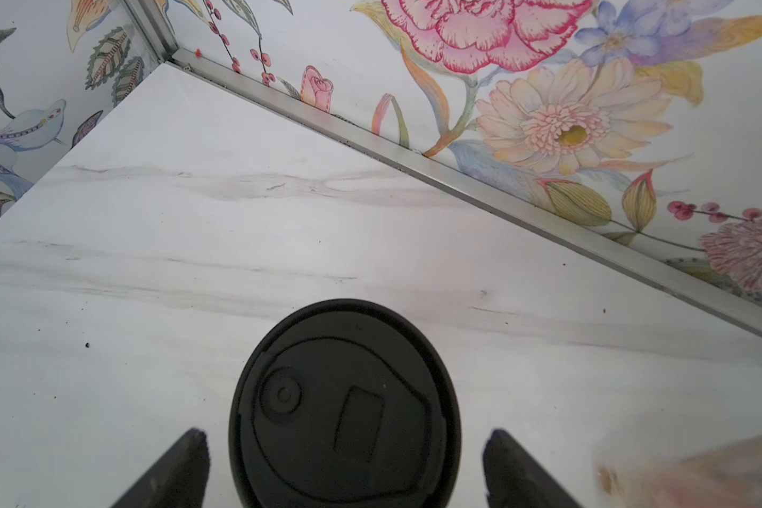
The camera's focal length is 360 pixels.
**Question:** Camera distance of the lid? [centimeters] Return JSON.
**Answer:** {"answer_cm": 12}

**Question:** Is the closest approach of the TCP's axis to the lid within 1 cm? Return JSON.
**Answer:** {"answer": false}

